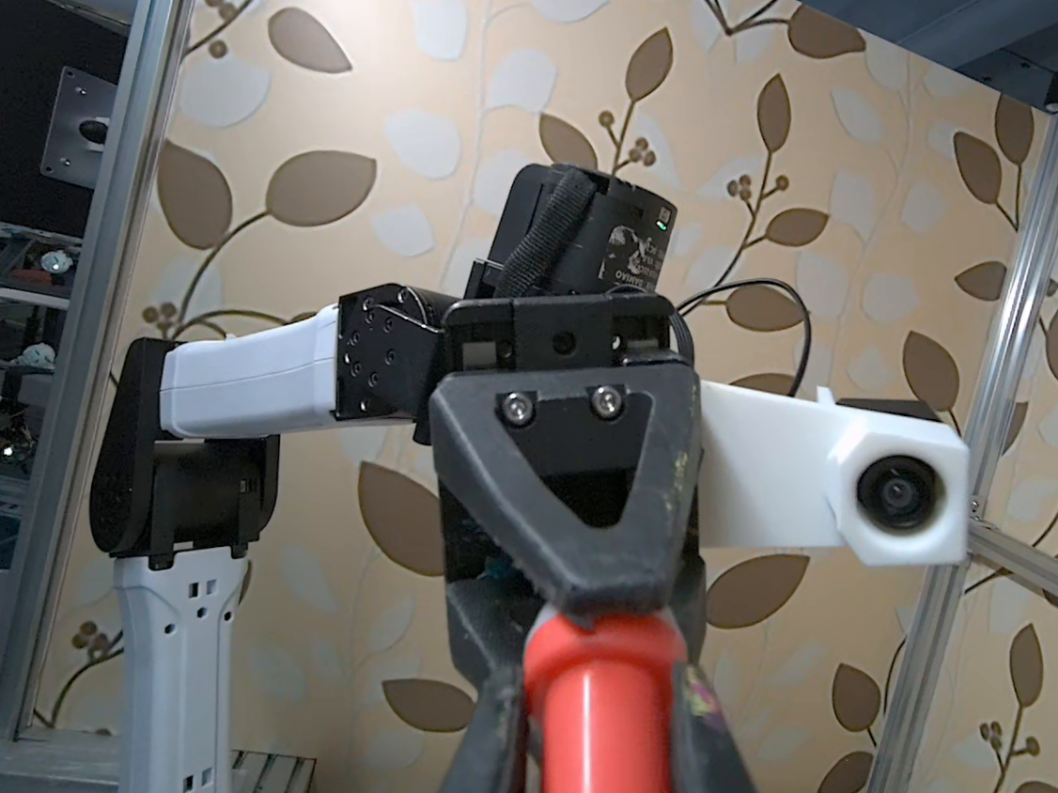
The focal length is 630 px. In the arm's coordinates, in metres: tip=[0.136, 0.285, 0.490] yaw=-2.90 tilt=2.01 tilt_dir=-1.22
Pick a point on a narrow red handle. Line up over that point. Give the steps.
Narrow red handle: pixel (599, 760)
Where the gripper would land: (602, 707)
Offset right in the image ~ 0.000 m
Offset up in the image ~ -0.013 m
Image right, in the arm's axes = (cos(yaw), sin(yaw)) = (cos(-2.90), sin(-2.90)) = (-0.971, -0.239)
Image up, in the arm's axes = (-sin(yaw), cos(yaw)) = (0.239, -0.971)
Move = offset right * image right + offset up * image up = 0.000 * (-0.971, -0.239) + (-0.013) * (0.239, -0.971) = (-0.003, 0.013) m
New position = tip + move = (0.136, 0.285) + (-0.003, 0.013) = (0.133, 0.298) m
Length of the move = sqrt((-0.003)**2 + 0.013**2) = 0.013 m
Lined up before the move (within 0.02 m)? 0.013 < 0.02, so yes
